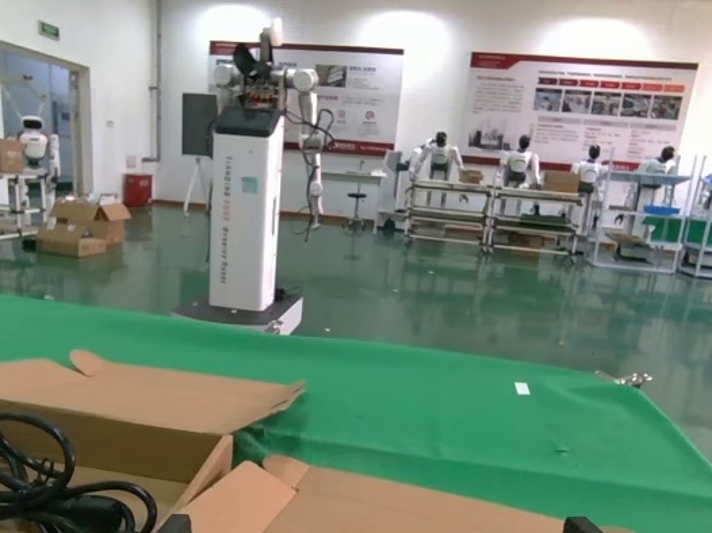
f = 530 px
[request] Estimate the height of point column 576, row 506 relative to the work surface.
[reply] 0.0 centimetres
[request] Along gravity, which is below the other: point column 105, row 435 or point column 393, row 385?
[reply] point column 393, row 385
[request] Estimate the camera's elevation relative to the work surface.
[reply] 28.6 centimetres
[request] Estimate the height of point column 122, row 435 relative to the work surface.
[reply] 3.6 centimetres
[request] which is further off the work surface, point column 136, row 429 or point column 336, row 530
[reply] point column 136, row 429
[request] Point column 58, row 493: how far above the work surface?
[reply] 3.9 centimetres
